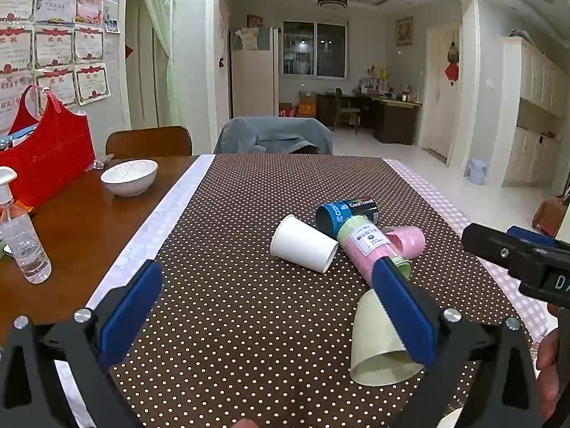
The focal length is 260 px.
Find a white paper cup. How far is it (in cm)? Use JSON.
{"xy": [297, 241], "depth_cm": 36.4}
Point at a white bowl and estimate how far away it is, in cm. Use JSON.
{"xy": [129, 183], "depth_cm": 57.1}
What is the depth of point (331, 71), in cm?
466.8
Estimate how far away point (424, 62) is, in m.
3.153
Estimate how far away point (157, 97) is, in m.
2.190
